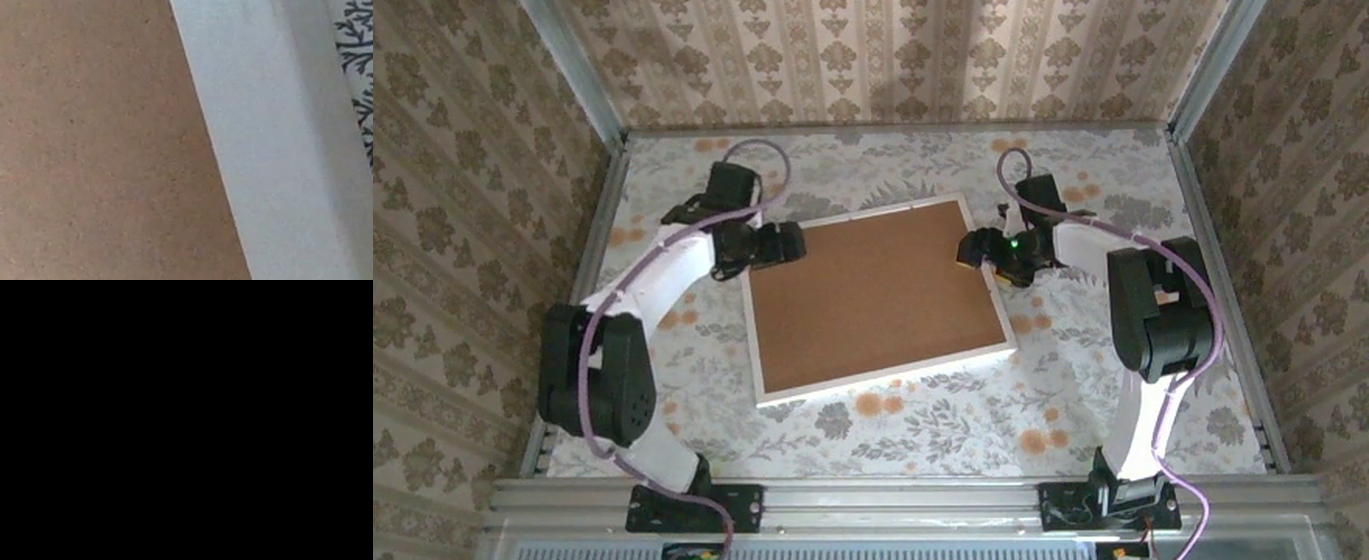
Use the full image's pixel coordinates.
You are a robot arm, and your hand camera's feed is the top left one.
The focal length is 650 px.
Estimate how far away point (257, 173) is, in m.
0.089
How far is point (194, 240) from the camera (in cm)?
11.3
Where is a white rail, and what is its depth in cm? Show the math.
Position in the image: (289, 231)
Edge pixels: (238, 230), (372, 190)
Apparent size = √((372 - 238)² + (230 - 190)²) = 140 px
Physical size ≈ 1.9 cm
Distance = focal length · physical size / apparent size = 650 · 1.9 / 140 = 8.8 cm
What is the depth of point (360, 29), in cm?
9.0
